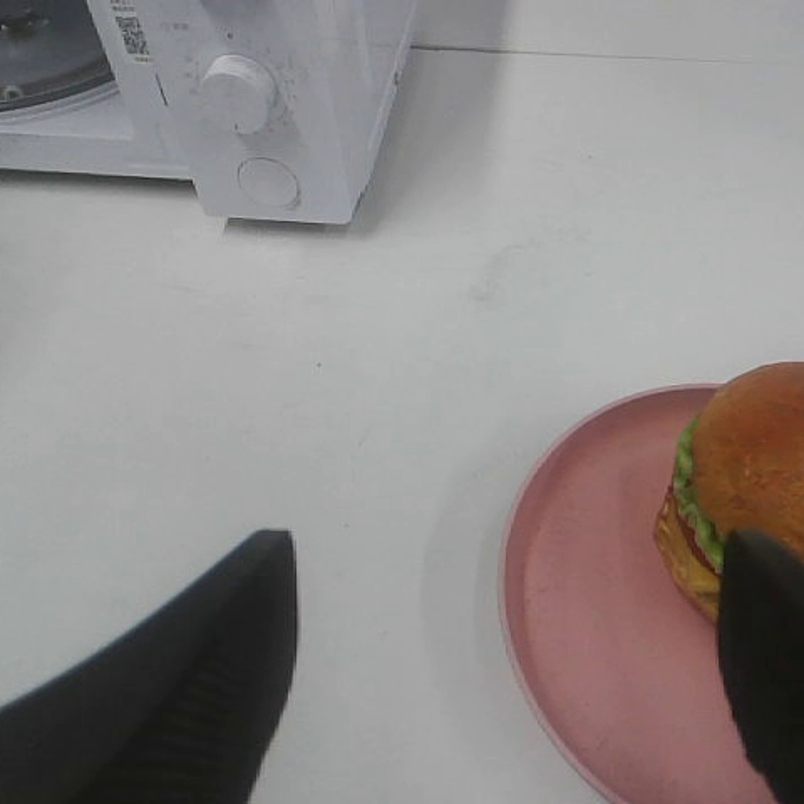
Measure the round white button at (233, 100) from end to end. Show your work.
True span: about 3.8 cm
Edge pixels: (225, 127), (248, 59)
Span in the image = sqrt((248 - 225)^2 + (127 - 59)^2) = 72 px
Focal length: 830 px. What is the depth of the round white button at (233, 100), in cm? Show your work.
Depth = focal length * true span / span in the image = 830 * 3.8 / 72 = 43.8 cm
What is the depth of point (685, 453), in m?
0.333
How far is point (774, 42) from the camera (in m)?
0.702
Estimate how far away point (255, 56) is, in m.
0.435
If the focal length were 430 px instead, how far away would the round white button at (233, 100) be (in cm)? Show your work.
Depth = focal length * true span / span in the image = 430 * 3.8 / 72 = 22.7 cm
